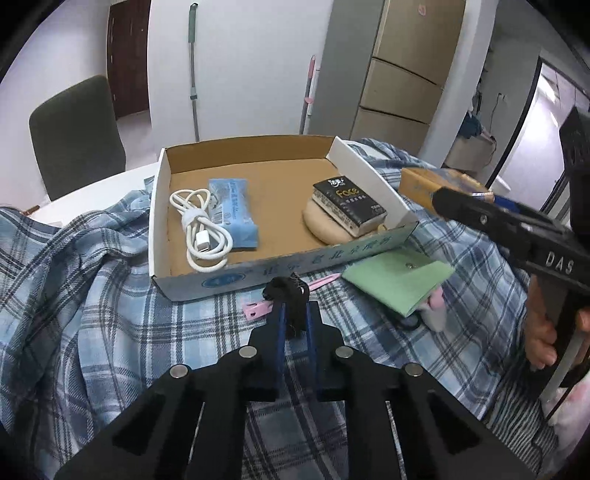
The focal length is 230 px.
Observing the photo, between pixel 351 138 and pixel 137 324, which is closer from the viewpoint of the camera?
pixel 137 324

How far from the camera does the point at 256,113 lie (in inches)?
44.47

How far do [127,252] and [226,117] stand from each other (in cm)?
121.0

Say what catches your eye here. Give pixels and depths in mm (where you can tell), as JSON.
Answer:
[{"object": "plaid shirt", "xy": [92, 295]}, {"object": "blue tissue pack", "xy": [232, 211], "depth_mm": 184}, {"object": "black tissue pack", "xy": [347, 207], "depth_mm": 197}, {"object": "white cable", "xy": [201, 229]}, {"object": "cardboard box", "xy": [236, 277], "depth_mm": 153}, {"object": "pink strip", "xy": [256, 308], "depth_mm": 164}]

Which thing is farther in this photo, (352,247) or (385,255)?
(385,255)

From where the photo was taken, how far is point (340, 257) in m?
0.191

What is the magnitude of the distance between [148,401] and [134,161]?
2.338 meters

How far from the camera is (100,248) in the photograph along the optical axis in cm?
13.4

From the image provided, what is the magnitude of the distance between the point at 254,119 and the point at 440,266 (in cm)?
129.2

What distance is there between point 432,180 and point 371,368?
0.444 ft

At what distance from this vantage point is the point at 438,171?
16.1cm

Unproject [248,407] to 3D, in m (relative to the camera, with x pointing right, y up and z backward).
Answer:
(-0.030, -0.101, -0.118)

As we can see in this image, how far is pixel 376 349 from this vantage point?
0.155 meters

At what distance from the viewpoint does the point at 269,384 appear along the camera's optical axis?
0.065 meters

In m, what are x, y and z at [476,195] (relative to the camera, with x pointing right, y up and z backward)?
(0.143, 0.042, -0.132)

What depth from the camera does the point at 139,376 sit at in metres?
0.106

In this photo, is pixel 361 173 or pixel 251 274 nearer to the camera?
pixel 251 274

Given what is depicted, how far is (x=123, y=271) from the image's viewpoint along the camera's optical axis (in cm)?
15.2
